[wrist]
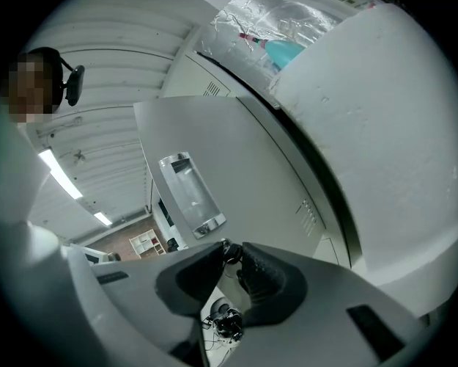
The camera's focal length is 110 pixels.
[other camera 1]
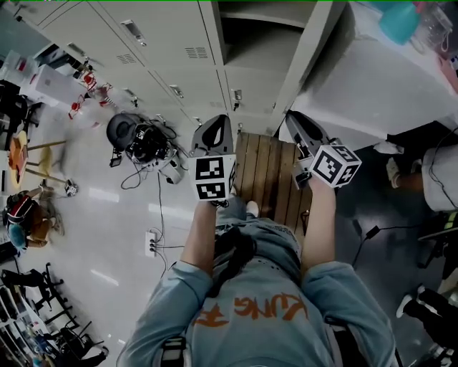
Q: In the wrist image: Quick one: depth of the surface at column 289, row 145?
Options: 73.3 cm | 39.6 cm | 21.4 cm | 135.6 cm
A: 21.4 cm
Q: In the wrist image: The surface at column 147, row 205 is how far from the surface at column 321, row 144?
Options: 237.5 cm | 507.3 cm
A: 507.3 cm
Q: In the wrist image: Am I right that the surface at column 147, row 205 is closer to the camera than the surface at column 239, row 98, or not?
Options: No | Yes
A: No
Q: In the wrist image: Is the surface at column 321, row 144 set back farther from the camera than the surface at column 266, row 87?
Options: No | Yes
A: No
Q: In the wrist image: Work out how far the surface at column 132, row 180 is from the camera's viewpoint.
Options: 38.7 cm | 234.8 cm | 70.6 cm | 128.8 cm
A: 234.8 cm
